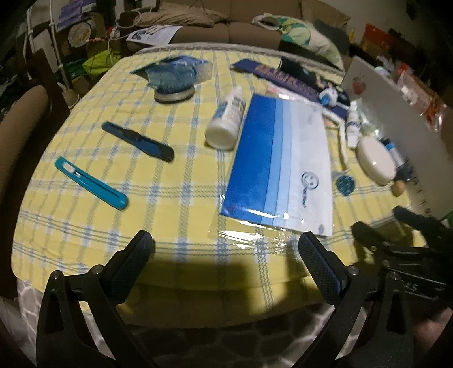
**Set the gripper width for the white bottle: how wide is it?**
It measures about 2.9 cm.

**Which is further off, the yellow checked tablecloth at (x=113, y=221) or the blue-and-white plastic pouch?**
The blue-and-white plastic pouch lies farther out.

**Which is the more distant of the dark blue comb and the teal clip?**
Looks like the dark blue comb.

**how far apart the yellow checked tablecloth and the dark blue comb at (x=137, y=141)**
8.9 cm or so.

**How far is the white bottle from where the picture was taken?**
Estimated at 15.5 cm.

